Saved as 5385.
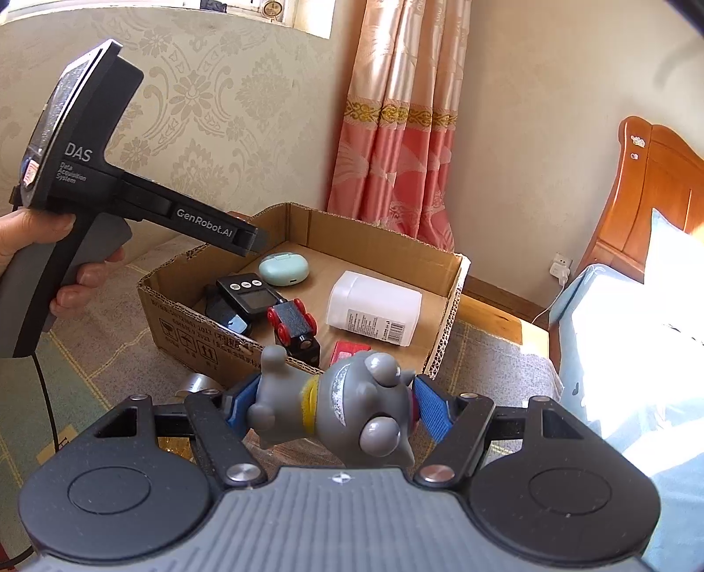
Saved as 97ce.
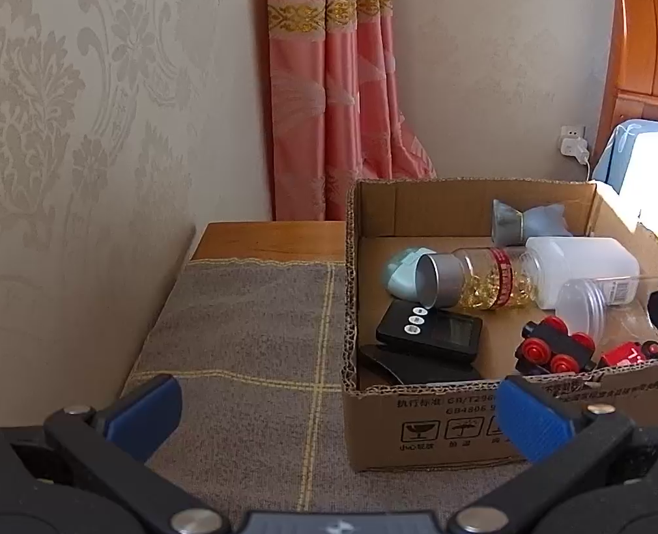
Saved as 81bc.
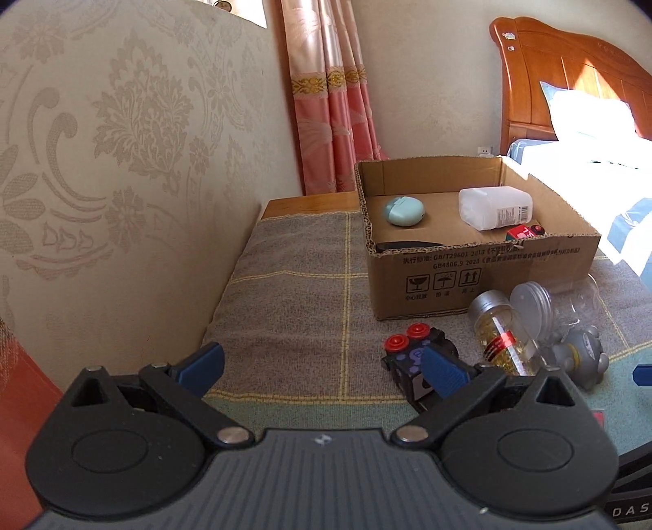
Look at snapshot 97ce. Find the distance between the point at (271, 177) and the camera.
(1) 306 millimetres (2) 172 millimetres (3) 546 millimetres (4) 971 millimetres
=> 4
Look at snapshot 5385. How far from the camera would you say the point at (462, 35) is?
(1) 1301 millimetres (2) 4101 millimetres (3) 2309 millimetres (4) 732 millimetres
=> 4
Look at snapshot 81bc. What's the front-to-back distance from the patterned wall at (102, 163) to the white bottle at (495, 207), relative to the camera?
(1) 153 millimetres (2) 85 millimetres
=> 1
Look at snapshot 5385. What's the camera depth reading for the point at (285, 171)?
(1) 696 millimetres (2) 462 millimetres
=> 1
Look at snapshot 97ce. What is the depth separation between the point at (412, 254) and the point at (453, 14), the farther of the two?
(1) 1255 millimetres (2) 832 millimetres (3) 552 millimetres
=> 2
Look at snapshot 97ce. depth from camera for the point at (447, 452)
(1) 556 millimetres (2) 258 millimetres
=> 2
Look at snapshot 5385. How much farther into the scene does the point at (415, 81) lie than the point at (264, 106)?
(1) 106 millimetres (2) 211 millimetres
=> 2
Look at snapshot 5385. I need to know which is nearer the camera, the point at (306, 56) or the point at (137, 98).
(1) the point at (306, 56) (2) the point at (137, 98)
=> 2
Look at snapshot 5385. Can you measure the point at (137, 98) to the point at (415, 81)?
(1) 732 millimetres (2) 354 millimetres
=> 1
